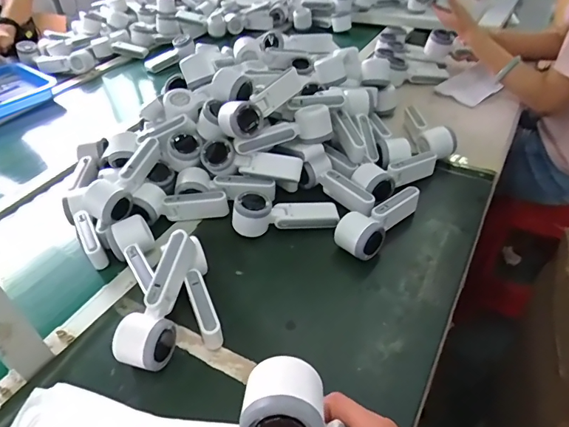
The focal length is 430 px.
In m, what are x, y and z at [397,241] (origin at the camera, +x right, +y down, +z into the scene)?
(0.179, 0.044, 0.669)

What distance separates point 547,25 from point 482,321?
1.027 m

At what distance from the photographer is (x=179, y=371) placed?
1.673 ft

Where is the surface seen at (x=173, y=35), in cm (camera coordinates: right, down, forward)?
(-36.3, -58.2, 138.8)

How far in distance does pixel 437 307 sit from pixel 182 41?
1.049 metres

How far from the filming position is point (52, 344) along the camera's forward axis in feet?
1.777

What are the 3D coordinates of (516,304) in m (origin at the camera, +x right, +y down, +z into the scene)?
(0.668, 0.263, 1.227)

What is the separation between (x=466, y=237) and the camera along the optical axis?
64.9 centimetres

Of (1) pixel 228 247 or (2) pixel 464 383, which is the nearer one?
(1) pixel 228 247

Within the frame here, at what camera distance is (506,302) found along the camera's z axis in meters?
1.243

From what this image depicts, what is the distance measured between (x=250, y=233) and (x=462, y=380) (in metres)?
0.928

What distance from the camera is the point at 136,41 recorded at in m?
1.332

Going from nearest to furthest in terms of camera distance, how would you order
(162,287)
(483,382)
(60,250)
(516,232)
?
1. (162,287)
2. (60,250)
3. (516,232)
4. (483,382)

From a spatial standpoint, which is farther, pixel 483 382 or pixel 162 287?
pixel 483 382

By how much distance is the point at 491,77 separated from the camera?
3.028 feet

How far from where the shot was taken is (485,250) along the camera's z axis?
3.898 ft

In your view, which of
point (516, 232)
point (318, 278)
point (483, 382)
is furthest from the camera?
point (483, 382)

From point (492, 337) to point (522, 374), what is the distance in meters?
0.156

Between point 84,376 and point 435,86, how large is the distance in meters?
0.882

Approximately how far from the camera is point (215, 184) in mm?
719

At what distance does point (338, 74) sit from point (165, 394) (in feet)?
2.183

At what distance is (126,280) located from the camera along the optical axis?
61.4 centimetres

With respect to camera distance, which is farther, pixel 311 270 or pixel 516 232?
pixel 516 232
